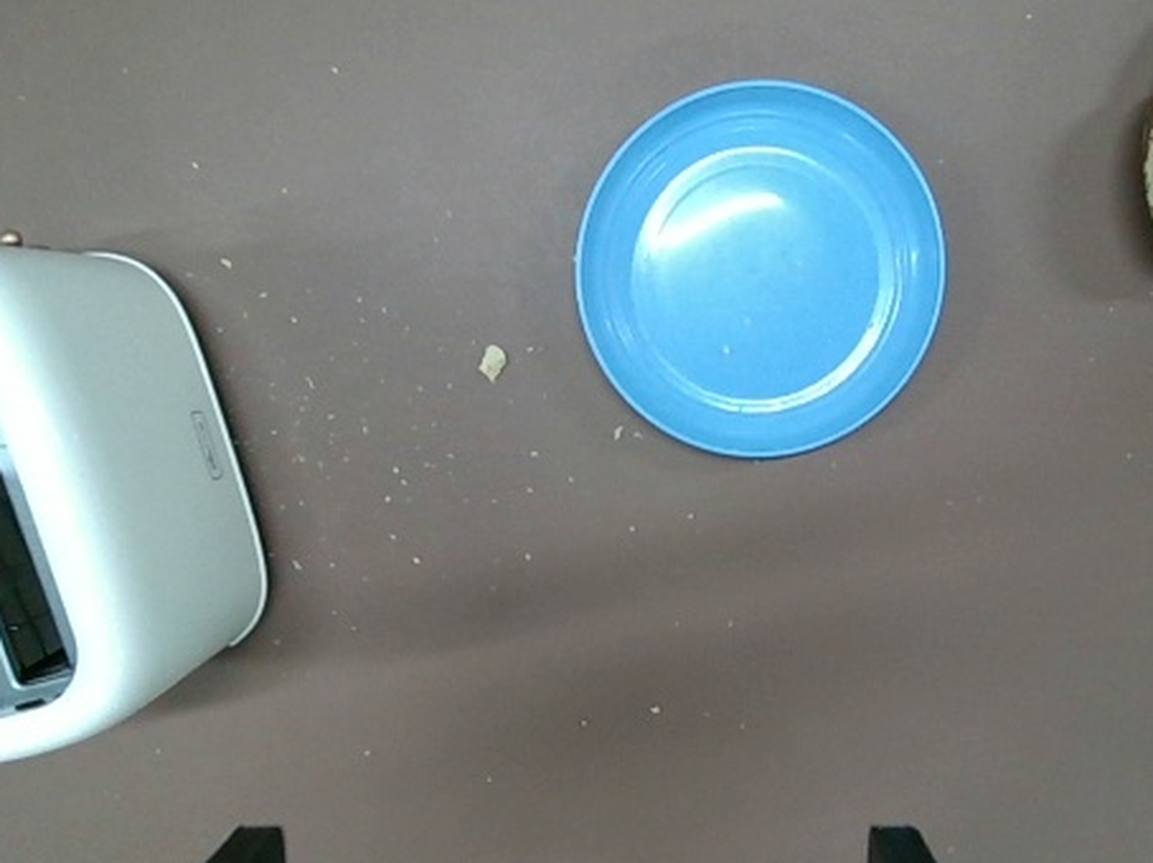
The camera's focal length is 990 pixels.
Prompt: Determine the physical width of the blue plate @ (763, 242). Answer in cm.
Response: 19.7 cm

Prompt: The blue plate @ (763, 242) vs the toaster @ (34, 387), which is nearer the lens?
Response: the toaster

